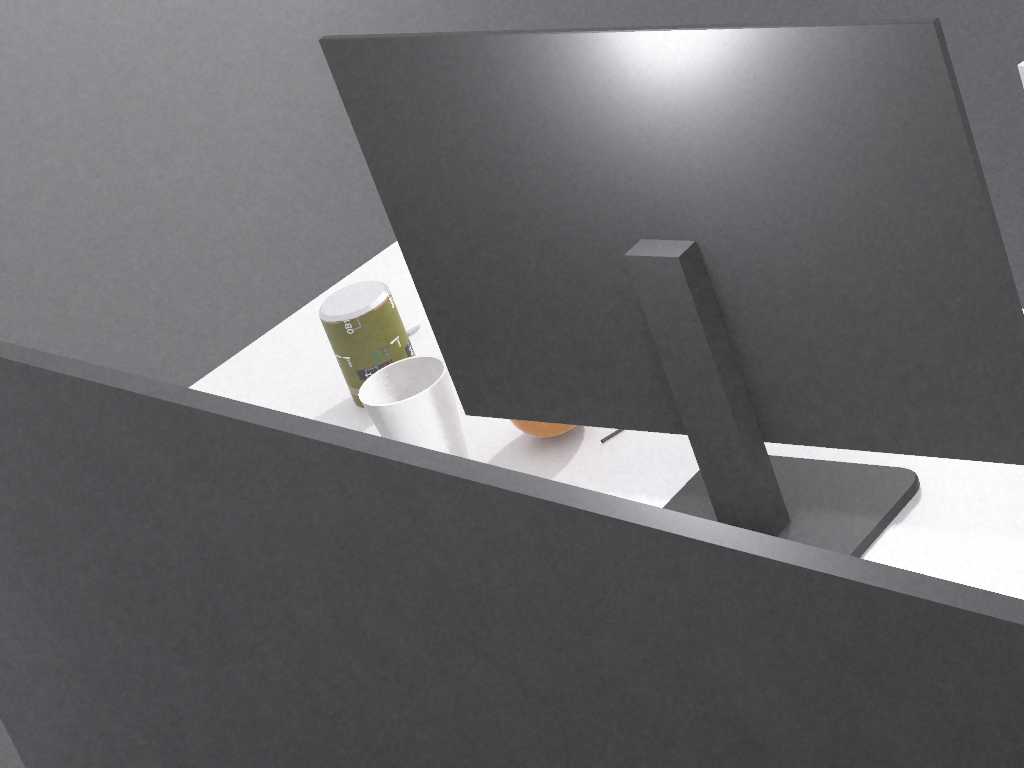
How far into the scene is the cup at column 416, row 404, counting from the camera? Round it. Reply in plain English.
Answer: The camera is 9 feet from the cup at column 416, row 404.
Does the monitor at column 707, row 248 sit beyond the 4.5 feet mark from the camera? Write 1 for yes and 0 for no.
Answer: 1
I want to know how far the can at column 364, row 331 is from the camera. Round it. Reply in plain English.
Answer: Its depth is about 9 feet.
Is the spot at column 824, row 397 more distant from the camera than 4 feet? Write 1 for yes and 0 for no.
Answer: 1
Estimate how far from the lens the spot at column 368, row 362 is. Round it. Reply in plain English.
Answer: Roughly 9 feet.
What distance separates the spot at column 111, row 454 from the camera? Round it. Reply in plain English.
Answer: Looks like 8 feet.
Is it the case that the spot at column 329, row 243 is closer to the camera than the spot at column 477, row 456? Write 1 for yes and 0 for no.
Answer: 0
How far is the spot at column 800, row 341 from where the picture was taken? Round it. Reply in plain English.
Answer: Close to 7 feet.
